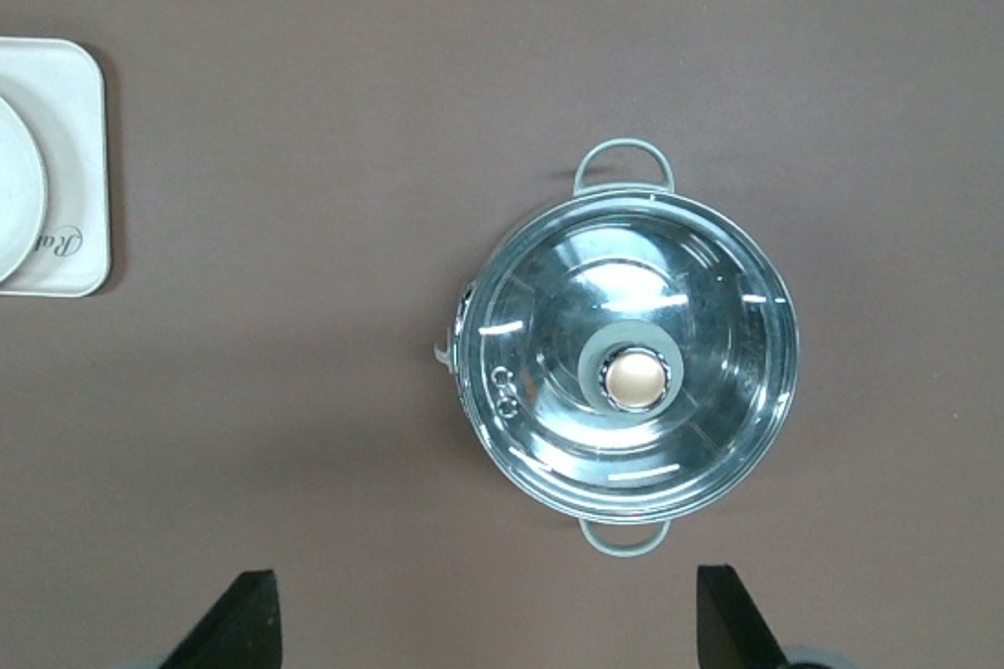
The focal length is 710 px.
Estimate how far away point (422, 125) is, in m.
0.611
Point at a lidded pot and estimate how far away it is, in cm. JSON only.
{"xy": [627, 374], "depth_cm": 46.2}
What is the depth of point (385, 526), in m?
0.665
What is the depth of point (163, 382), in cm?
64.8
